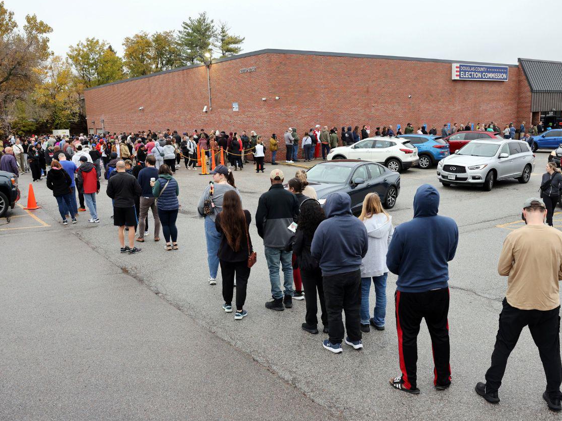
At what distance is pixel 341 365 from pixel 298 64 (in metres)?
23.1

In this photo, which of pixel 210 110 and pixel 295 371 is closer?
pixel 295 371

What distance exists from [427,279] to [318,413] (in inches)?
59.2

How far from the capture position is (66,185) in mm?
12083

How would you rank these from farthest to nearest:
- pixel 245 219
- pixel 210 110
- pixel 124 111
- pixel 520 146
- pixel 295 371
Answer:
1. pixel 124 111
2. pixel 210 110
3. pixel 520 146
4. pixel 245 219
5. pixel 295 371

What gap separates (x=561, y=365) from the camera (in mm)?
4068

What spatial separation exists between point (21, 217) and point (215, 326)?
410 inches

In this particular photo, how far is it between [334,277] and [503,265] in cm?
164

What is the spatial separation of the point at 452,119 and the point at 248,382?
3217 centimetres

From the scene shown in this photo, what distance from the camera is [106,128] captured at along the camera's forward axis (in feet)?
151

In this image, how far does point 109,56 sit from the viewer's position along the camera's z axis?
65312 millimetres

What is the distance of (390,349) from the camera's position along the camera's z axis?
207 inches

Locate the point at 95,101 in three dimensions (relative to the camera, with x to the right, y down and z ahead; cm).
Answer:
(-1854, -1091, 4783)

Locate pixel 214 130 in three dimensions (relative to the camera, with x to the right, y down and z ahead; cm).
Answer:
(-410, -494, 2953)

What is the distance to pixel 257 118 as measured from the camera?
26.6 meters

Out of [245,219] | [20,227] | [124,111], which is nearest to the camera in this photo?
[245,219]

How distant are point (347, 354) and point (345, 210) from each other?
62.5 inches

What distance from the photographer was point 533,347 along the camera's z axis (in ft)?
17.1

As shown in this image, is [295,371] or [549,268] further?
[295,371]

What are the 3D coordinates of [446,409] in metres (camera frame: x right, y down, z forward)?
(1.44, 1.73, 4.11)

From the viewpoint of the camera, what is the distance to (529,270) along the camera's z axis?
3.90m

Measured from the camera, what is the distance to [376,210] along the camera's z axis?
5426 mm

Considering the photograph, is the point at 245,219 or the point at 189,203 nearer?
the point at 245,219
